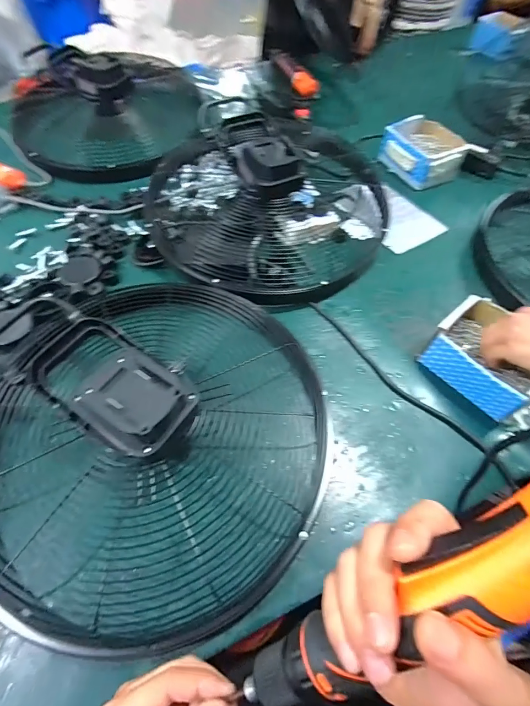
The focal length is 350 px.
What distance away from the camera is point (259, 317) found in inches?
21.49

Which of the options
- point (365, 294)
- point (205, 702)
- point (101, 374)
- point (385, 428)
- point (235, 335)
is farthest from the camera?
point (365, 294)

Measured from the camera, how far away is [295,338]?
0.538m

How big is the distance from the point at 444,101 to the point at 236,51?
171.9 cm

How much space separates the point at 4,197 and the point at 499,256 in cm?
95.9

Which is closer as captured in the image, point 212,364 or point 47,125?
point 212,364

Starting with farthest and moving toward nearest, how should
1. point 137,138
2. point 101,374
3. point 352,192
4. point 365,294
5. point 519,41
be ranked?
1. point 519,41
2. point 137,138
3. point 352,192
4. point 365,294
5. point 101,374

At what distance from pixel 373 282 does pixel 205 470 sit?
406mm

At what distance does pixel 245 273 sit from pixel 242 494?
0.335 metres

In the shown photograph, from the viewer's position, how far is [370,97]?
0.886 meters

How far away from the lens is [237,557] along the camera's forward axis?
1.272 ft

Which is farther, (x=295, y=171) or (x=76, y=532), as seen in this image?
(x=295, y=171)

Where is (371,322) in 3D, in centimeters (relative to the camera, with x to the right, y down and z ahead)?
(16.8, -4.7, 55.3)

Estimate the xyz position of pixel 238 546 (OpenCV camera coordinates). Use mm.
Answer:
(-30, 217, 395)

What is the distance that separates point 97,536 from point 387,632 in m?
0.357

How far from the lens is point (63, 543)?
1.326 feet

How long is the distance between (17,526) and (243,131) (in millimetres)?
683

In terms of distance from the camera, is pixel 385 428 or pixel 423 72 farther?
pixel 423 72

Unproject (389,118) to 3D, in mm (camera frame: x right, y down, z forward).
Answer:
(303, -572, 856)

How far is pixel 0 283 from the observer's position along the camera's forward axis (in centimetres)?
56.9

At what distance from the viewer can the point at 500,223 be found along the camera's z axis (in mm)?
664

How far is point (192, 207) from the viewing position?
0.677 meters

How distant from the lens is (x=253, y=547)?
15.37 inches
